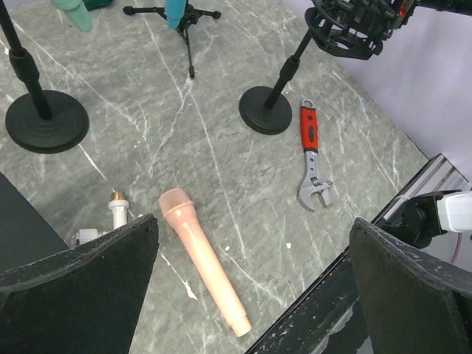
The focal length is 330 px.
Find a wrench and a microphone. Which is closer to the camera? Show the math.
Wrench: pixel (313, 185), depth ≈ 61.1 cm
Microphone: pixel (177, 206), depth ≈ 47.6 cm
Comparison: 47.6 < 61.1
Answer: microphone
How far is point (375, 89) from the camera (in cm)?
82.0
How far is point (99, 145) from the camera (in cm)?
52.1
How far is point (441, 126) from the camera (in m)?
0.749
